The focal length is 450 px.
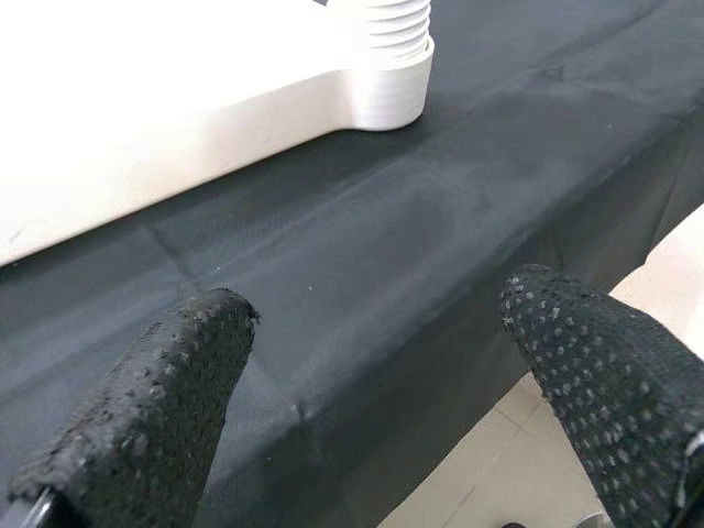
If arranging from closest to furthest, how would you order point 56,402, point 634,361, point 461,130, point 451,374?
point 634,361, point 56,402, point 451,374, point 461,130

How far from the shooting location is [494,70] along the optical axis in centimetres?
29.9

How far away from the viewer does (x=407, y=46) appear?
9.07 inches

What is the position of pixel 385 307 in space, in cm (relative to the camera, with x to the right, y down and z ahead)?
(1.2, 1.8, 18.1)

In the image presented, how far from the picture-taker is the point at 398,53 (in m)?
0.23

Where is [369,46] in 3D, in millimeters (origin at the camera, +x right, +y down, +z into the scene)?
(7, -111, 230)

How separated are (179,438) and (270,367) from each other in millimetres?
99

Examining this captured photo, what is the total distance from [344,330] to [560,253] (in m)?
0.12

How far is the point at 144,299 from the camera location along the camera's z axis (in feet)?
0.60

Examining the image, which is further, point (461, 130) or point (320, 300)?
point (461, 130)

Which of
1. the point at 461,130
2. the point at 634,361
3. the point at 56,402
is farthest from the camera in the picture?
the point at 461,130

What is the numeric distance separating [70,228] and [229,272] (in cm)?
7.9

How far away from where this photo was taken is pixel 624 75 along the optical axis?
28.6cm

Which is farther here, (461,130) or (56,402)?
(461,130)

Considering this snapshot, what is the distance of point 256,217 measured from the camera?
0.708 ft

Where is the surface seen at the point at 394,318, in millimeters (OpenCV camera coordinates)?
(15, 22, 179)

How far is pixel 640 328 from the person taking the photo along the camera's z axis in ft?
0.23

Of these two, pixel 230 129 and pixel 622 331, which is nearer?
pixel 622 331

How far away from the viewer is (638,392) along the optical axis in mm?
64

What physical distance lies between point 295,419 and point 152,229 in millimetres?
116

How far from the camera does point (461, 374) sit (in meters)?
0.20

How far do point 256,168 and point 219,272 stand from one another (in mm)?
73

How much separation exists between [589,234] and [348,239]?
0.417 ft
